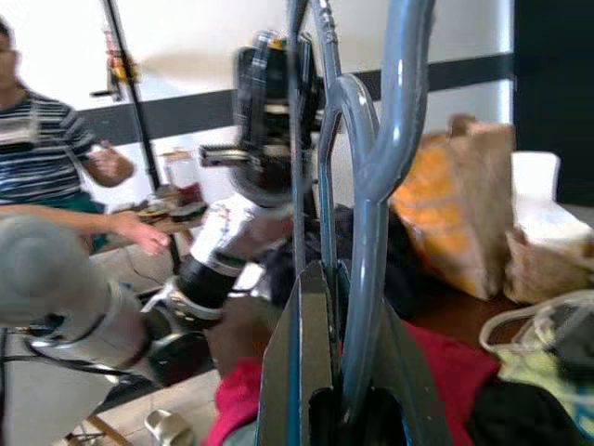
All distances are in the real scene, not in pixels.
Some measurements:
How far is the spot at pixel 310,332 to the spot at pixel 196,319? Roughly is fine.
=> The distance is about 33 cm.
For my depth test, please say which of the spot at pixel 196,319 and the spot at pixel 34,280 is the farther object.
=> The spot at pixel 196,319 is further away.
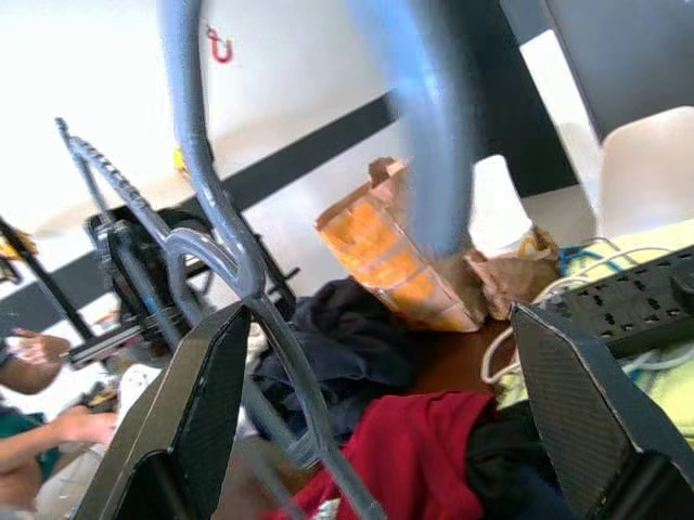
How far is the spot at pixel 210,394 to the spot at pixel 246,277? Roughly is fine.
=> The distance is about 4 cm.
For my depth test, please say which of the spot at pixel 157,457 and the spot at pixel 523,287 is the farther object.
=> The spot at pixel 523,287 is further away.
